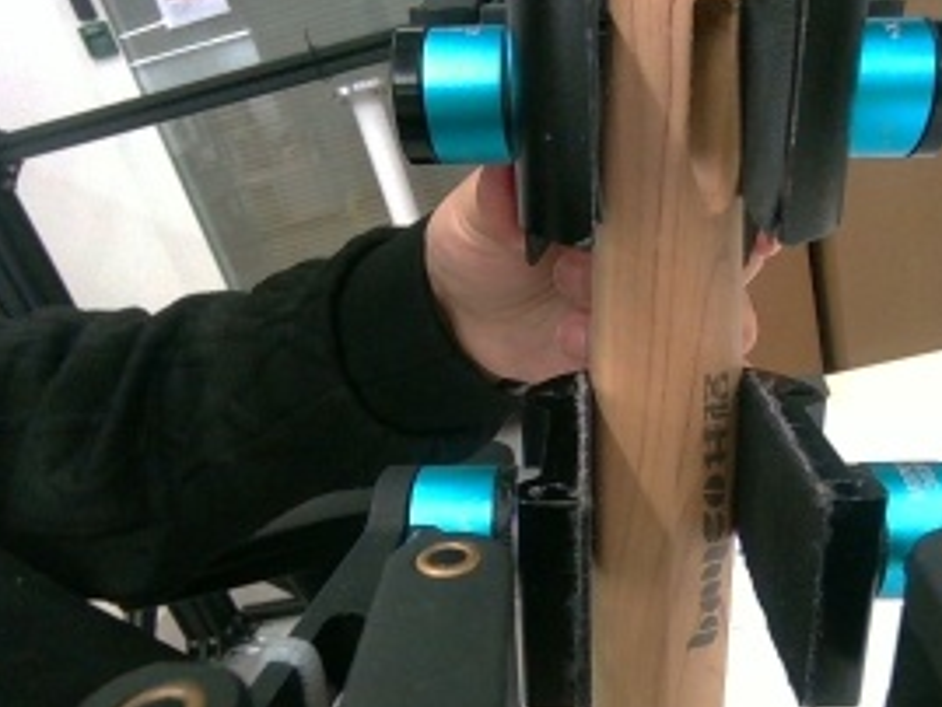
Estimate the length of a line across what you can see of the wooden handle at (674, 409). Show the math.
True size ~ 1.7 cm
Endpoints: (597, 409), (733, 409)
Size in pixels = 733 - 597 = 136 px
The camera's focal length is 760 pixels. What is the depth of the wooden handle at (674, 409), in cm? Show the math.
Depth = focal length * true size / size in pixels = 760 * 1.7 / 136 = 9.5 cm
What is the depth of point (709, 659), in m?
0.108
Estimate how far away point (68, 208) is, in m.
2.139
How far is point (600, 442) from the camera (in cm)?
9.6
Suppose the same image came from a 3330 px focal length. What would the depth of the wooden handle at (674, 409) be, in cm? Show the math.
Depth = focal length * true size / size in pixels = 3330 * 1.7 / 136 = 41.6 cm
